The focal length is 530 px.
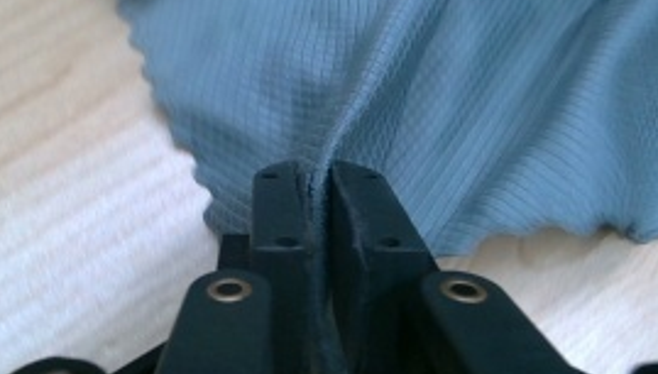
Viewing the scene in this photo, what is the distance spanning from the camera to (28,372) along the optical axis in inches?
2.27

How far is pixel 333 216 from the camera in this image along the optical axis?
102 millimetres

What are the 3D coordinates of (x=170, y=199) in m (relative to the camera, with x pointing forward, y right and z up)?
(0.139, -0.043, -0.003)

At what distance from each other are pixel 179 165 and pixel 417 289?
87 mm

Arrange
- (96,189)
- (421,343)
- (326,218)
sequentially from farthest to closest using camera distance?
(96,189), (326,218), (421,343)

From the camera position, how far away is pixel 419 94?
15.4 centimetres

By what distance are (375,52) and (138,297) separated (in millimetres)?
87

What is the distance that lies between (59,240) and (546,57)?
0.500 feet

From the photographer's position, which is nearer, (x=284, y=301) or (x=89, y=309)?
(x=284, y=301)

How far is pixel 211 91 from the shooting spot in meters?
0.150

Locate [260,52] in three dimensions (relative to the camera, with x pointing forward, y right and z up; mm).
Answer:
(159, -21, 41)

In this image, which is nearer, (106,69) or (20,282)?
(20,282)

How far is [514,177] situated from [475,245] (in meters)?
0.019

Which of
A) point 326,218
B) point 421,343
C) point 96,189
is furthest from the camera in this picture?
point 96,189

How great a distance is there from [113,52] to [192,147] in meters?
0.044

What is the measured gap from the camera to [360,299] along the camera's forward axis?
0.265 feet

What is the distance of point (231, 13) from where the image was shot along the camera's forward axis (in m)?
0.165

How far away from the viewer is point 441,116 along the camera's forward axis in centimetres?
15.2

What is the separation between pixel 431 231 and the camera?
131 millimetres

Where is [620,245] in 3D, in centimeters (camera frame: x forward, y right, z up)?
(15.1, 7.6, -1.5)

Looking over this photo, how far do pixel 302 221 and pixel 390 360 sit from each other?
0.082ft

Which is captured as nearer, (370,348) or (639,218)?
(370,348)

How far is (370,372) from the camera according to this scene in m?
0.082
